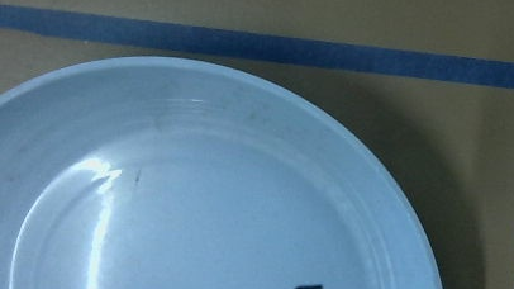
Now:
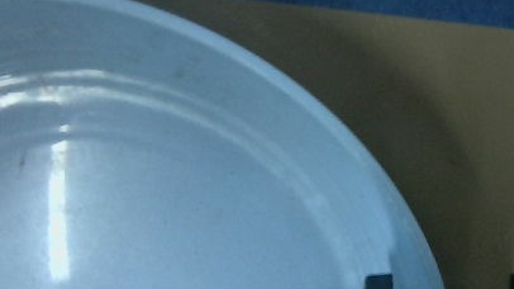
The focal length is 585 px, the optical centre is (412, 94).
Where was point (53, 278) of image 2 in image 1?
[153, 266]
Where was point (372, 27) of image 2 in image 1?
[385, 84]
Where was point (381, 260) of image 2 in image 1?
[391, 250]
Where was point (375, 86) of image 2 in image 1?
[387, 125]
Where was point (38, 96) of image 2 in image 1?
[152, 133]
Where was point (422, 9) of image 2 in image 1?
[419, 72]
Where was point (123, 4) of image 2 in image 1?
[224, 70]
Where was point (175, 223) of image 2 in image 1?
[244, 223]
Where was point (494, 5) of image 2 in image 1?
[469, 69]
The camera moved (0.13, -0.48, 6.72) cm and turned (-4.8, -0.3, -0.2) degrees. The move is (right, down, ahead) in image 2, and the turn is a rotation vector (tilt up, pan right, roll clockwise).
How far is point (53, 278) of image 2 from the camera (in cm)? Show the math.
Match in image 1: (153, 266)
Lens distortion: small
With the camera's turn undone = (153, 266) rotated by (4.8, 0.3, 0.2) degrees = (161, 213)
Parallax in x = 161 - 53 = 108 px
Pixels from centre = 161 - 412 = -251 px
Depth = (focal length * move right - pixels from centre * move ahead) / parallax = (585 * 0.13 - (-251) * 6.72) / 108 = (76.05 - (-1686.72)) / 108 = 1762.77 / 108 = 16.3 cm
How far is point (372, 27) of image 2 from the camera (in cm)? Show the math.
Match in image 1: (385, 84)
Lens distortion: small
With the camera's turn undone = (385, 84) rotated by (4.8, 0.3, 0.2) degrees = (388, 35)
Parallax in x = 388 - 372 = 16 px
Pixels from centre = 388 - 412 = -24 px
Depth = (focal length * move right - pixels from centre * move ahead) / parallax = (585 * 0.13 - (-24) * 6.72) / 16 = (76.05 - (-161.28)) / 16 = 237.33 / 16 = 14.8 cm
